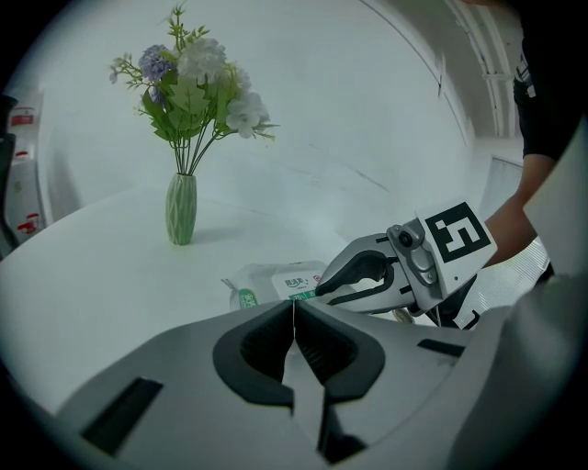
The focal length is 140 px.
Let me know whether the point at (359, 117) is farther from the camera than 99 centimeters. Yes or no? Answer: No.
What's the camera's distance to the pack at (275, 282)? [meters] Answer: 0.176
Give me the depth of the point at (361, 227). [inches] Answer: 30.2
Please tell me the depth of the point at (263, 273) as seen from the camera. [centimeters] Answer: 18.4
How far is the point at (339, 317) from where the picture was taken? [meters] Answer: 0.076
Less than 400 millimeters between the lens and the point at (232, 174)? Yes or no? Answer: No.
